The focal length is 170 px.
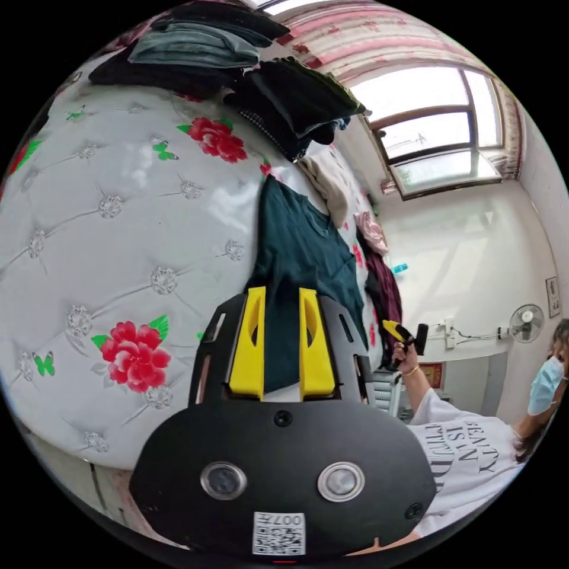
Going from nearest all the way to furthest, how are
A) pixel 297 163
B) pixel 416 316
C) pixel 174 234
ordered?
pixel 174 234 → pixel 297 163 → pixel 416 316

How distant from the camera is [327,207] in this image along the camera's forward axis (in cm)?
54.9

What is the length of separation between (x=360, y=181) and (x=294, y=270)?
1.951m

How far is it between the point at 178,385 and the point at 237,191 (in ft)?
1.001

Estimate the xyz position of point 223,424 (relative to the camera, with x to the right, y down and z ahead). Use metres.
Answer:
(-0.021, 0.045, 0.042)

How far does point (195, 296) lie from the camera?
185 millimetres

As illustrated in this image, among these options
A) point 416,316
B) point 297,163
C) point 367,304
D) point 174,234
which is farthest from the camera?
point 416,316

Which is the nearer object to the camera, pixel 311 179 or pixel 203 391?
pixel 203 391

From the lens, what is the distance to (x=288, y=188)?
0.355m

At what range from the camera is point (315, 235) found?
0.429 meters

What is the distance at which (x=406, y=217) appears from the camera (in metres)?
1.625

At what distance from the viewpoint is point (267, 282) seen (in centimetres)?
25.4

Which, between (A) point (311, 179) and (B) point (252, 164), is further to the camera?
(A) point (311, 179)

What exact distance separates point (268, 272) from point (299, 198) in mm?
264

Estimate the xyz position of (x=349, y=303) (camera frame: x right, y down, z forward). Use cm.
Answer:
(20.3, 4.7, 50.3)

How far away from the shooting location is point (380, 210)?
6.081 ft

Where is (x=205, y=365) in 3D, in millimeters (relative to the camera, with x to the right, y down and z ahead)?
(-37, 35, 67)

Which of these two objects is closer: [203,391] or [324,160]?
[203,391]

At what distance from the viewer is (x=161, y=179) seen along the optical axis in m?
0.158

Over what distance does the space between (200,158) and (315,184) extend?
0.400 meters

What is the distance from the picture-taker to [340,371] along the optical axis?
2.62 inches

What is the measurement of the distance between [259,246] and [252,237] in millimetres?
24

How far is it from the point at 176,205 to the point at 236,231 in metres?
0.100
